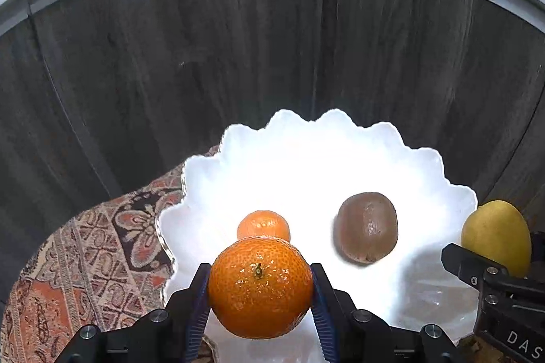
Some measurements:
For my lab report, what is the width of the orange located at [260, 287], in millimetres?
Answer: Maybe 43 mm.
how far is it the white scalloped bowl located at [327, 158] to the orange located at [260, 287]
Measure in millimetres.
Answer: About 211 mm apart.
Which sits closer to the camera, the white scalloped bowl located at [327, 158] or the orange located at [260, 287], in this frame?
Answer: It's the orange.
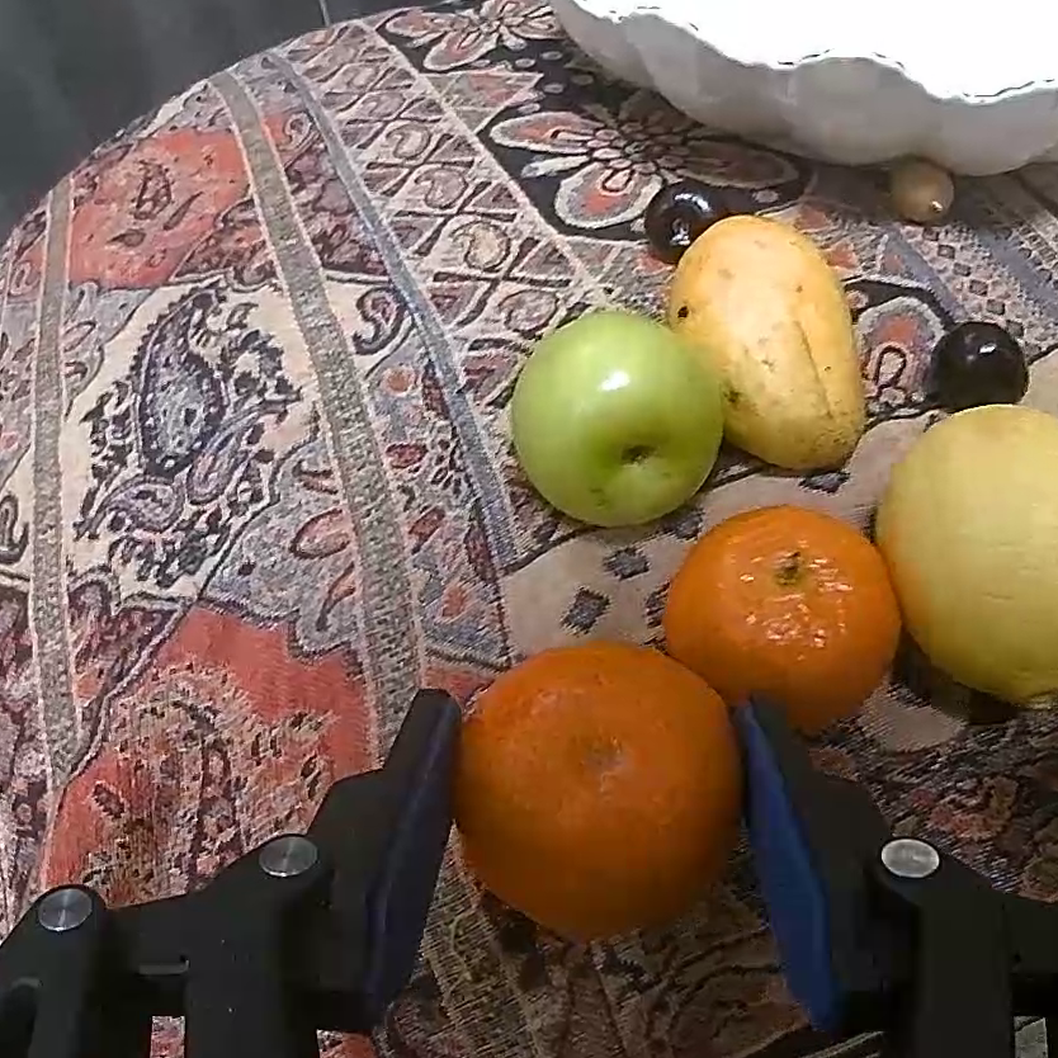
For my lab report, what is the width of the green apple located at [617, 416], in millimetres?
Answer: Maybe 48 mm.
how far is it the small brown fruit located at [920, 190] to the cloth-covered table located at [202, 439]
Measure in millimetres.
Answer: About 245 mm apart.
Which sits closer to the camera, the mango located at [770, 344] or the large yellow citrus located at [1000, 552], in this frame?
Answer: It's the large yellow citrus.
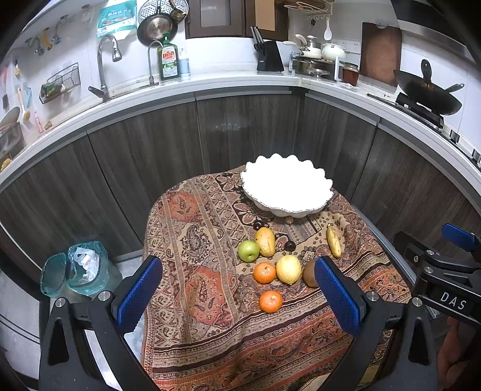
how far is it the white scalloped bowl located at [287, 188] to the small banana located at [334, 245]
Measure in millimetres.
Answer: About 251 mm apart.
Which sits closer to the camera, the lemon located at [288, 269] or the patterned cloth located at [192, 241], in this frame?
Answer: It's the lemon.
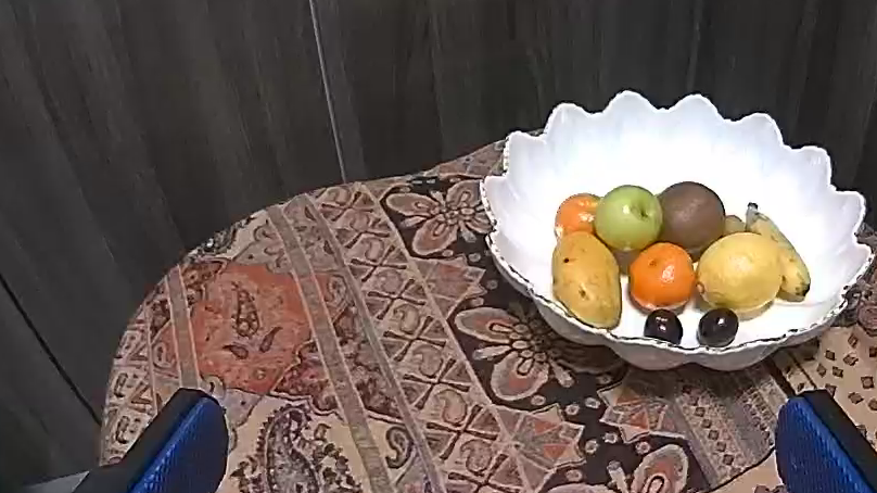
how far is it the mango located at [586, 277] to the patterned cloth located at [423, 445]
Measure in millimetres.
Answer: About 152 mm apart.
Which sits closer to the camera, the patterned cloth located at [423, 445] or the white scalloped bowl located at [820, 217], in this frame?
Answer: It's the patterned cloth.
